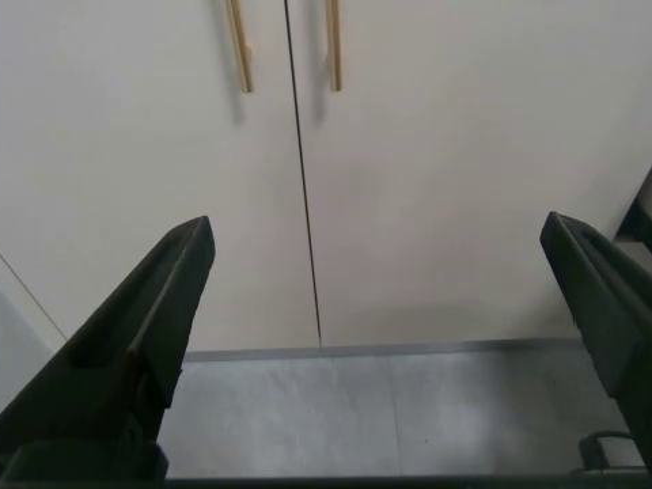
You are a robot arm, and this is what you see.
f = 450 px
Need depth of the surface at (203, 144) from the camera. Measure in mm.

475 millimeters

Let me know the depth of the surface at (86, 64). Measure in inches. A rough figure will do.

16 inches

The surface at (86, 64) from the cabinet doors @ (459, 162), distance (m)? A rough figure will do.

0.39 meters

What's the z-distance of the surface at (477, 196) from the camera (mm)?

534 millimeters

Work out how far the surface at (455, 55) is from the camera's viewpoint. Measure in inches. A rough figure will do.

16 inches

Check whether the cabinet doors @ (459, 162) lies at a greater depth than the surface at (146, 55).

Yep

